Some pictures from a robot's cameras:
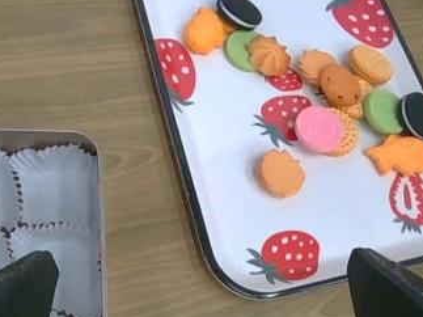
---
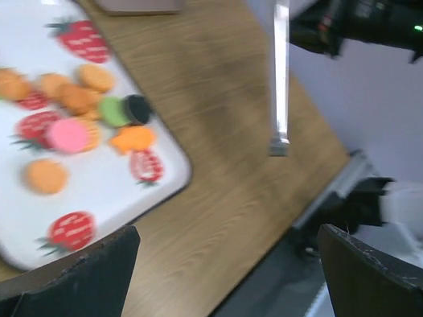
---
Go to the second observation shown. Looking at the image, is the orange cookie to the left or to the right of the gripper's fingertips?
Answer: left
